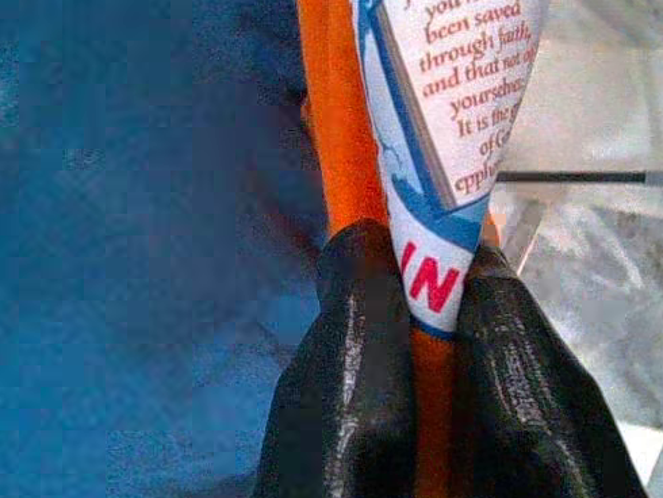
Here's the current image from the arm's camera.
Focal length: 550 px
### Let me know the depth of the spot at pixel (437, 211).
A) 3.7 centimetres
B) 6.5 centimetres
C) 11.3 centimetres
B)

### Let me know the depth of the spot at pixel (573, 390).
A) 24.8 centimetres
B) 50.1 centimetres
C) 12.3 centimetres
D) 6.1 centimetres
D)

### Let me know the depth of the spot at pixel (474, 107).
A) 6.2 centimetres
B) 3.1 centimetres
A)

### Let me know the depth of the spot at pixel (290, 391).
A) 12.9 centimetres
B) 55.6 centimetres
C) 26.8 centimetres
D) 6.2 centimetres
D)

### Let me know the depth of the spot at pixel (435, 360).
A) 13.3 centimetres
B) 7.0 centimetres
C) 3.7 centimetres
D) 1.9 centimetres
B)

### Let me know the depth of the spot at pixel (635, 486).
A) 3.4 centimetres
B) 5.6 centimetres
B)

